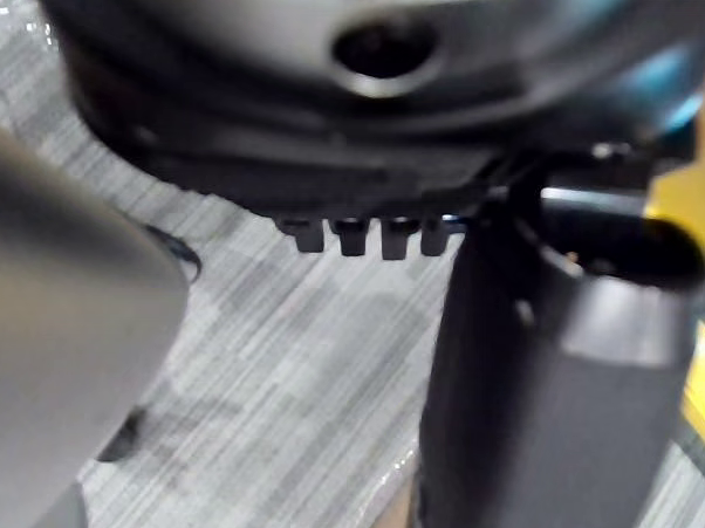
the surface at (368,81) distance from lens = 1.8in
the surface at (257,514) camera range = 22.2in
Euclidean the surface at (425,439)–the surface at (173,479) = 25.4in
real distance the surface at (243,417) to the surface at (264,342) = 5.0in
